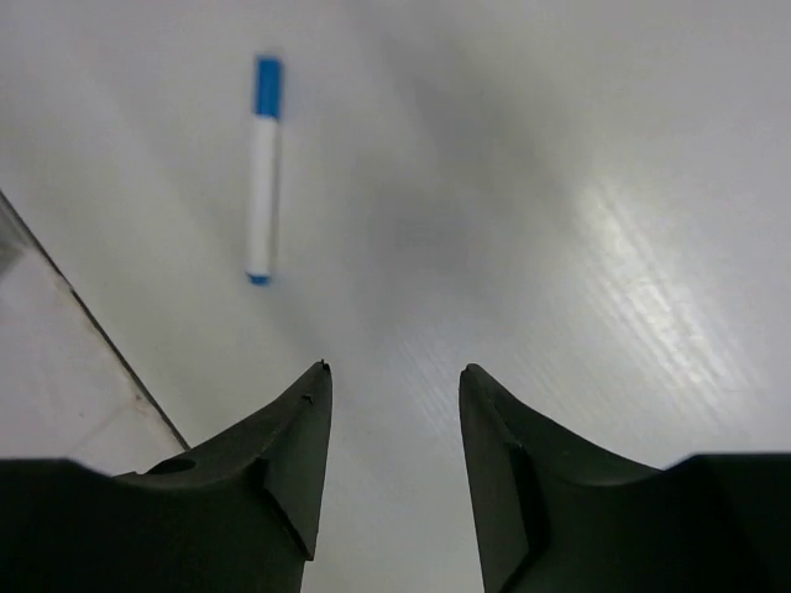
The forward distance from the fingertips along the tool axis to the blue cap at (267, 64) is 18.1 centimeters.
The left/right displacement of the blue cap at (267, 64) relative to the tool tip is 6.8 centimeters left.
